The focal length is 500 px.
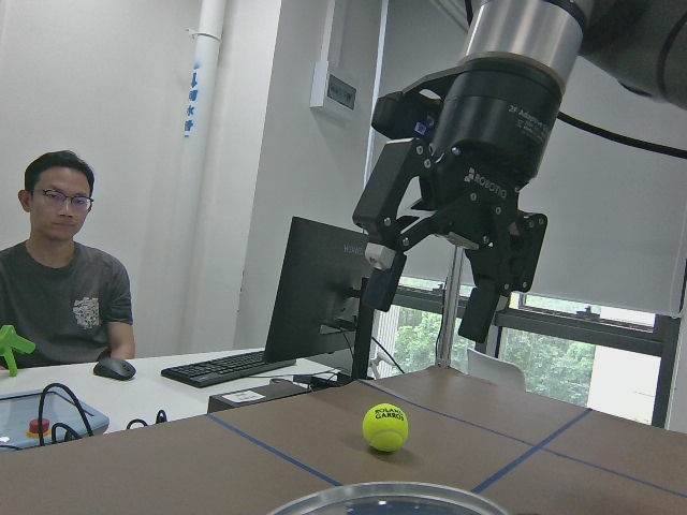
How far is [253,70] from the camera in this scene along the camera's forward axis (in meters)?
2.510

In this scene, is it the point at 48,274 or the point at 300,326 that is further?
the point at 48,274

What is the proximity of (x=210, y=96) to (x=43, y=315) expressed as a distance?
151.1cm

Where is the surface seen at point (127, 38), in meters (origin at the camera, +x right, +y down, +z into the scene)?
(-1.098, -1.126, 2.523)

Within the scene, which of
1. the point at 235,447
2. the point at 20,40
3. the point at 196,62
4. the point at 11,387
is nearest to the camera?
the point at 235,447

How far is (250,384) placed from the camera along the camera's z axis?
134.6 centimetres

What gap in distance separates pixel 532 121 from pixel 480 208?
62 millimetres

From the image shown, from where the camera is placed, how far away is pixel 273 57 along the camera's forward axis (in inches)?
96.33

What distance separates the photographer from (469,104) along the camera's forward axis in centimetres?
31.5

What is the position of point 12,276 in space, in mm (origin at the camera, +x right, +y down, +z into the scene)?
(-963, 48, 1444)

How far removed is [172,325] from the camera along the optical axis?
2625mm

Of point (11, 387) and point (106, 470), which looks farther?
point (11, 387)

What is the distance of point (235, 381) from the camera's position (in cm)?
135.7

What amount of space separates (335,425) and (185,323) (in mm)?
2028

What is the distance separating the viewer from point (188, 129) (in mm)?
2563

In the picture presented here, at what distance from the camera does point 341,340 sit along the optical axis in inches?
51.68

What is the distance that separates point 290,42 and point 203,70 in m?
0.465

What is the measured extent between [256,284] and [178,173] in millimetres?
730

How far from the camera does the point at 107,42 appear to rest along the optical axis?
2.454 m

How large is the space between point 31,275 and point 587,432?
4.979 feet

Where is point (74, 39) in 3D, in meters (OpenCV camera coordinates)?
(-1.269, -1.042, 2.341)

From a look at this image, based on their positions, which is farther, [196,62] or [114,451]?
[196,62]

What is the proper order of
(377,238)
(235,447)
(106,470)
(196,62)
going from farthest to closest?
(196,62) → (235,447) → (106,470) → (377,238)
